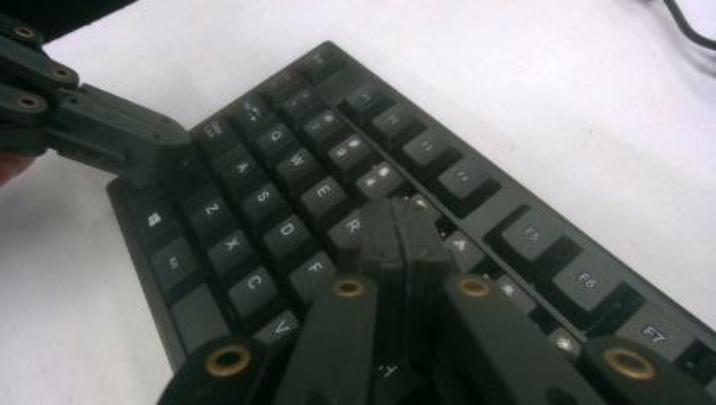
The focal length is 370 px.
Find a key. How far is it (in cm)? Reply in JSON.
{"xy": [198, 316], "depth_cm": 12.1}
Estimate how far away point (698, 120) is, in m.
0.148
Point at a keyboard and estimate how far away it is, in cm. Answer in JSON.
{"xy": [321, 144], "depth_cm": 14.8}
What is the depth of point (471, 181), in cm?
12.4
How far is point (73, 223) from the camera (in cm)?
17.6
